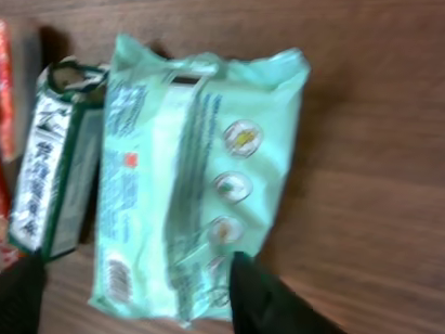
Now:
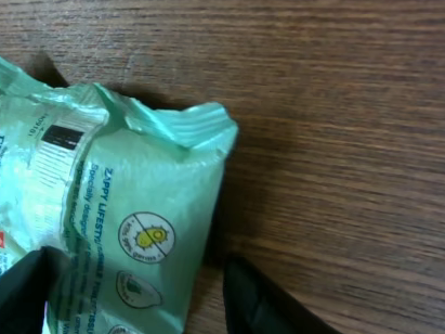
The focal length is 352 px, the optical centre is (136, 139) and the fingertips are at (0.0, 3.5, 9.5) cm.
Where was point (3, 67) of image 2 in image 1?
[137, 47]
